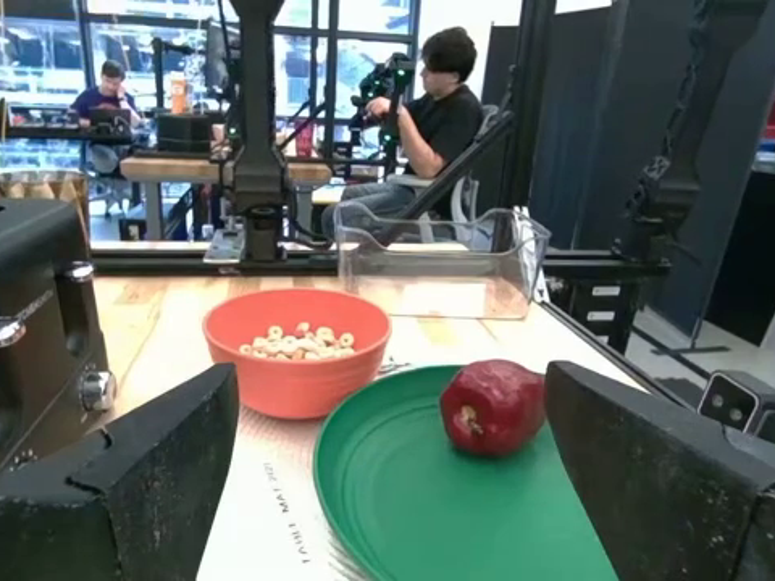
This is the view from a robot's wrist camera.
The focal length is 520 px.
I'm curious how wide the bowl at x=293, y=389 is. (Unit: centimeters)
Side to side, the width of the bowl at x=293, y=389 is about 12.5 cm.
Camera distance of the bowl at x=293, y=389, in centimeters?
The image puts the bowl at x=293, y=389 at a depth of 36.7 cm.
